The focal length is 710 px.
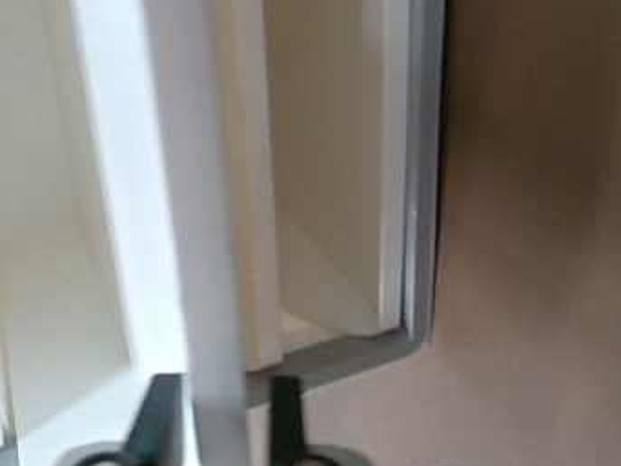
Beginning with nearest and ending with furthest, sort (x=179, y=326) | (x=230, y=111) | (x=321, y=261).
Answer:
(x=179, y=326), (x=230, y=111), (x=321, y=261)

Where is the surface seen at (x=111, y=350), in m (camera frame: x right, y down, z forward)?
(-0.105, 0.062, 0.373)

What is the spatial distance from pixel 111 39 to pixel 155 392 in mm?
75

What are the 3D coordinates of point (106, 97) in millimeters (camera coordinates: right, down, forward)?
(-49, -33, 166)

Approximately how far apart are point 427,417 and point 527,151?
0.185m

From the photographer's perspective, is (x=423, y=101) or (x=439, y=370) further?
(x=439, y=370)

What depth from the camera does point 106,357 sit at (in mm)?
366

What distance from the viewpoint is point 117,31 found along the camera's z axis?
0.129 metres

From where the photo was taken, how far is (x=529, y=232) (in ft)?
0.942

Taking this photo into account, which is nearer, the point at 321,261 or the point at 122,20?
the point at 122,20

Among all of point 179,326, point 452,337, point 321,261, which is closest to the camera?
point 179,326

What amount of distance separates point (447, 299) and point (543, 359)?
6.8cm

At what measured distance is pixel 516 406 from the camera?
323 millimetres

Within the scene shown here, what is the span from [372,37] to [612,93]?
11.8 cm

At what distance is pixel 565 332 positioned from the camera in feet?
0.925

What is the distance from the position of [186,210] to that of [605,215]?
16.6 centimetres

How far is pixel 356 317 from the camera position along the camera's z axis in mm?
384

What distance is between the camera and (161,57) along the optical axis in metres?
0.125

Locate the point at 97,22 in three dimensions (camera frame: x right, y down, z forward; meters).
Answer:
(-0.046, -0.045, 0.147)

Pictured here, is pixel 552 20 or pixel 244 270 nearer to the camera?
pixel 552 20

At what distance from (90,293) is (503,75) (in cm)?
26.5

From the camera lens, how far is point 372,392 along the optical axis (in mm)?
467

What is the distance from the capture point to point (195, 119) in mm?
132
